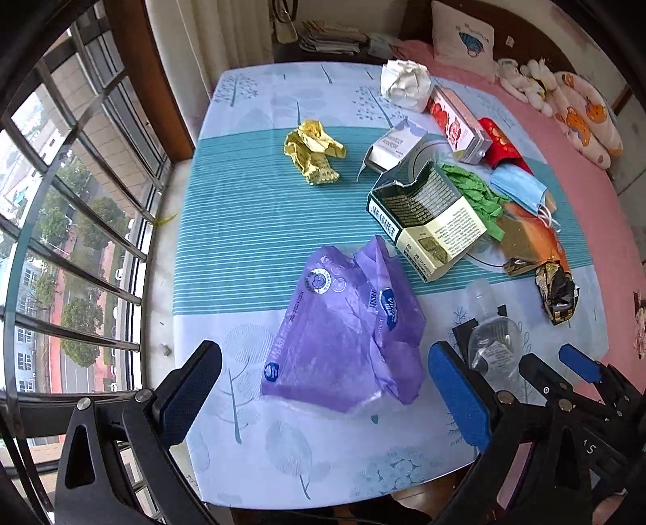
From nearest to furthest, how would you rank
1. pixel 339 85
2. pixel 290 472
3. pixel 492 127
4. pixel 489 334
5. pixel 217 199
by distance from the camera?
1. pixel 290 472
2. pixel 489 334
3. pixel 217 199
4. pixel 492 127
5. pixel 339 85

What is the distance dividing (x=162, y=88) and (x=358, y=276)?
26.57 inches

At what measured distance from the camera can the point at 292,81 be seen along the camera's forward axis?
32.6cm

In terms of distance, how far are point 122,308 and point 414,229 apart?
0.637 meters

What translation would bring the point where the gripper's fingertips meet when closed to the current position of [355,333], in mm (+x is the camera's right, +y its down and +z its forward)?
(22, 4, 26)

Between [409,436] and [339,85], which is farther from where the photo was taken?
[339,85]

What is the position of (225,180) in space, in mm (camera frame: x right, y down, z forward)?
(-107, -102, 248)

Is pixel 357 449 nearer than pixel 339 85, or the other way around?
pixel 357 449

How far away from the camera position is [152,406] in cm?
6.1

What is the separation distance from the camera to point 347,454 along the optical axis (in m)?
0.168

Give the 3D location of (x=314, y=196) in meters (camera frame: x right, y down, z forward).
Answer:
(-0.008, -0.078, 0.245)

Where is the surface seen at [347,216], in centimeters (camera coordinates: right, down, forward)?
(2.5, -5.5, 24.0)

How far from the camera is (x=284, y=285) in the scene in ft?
0.700

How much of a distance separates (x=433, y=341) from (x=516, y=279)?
0.474ft

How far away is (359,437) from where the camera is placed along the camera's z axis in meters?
0.173

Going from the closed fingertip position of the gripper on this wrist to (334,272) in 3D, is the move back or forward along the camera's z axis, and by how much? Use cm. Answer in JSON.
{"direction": "forward", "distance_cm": 4.7}

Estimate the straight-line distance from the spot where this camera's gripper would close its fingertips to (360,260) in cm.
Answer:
6.7

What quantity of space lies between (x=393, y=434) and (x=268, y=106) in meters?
0.422

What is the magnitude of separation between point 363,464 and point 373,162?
0.289 metres

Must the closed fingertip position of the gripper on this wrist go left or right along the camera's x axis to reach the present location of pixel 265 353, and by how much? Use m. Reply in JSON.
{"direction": "left", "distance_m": 0.046}

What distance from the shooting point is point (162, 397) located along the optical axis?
6.5 cm

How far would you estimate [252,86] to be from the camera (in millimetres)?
318

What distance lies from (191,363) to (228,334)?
0.114 metres

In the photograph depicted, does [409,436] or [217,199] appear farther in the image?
[217,199]

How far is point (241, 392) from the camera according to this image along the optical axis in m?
0.181

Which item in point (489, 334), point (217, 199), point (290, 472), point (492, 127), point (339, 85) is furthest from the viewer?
point (339, 85)

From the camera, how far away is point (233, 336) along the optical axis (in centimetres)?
19.6
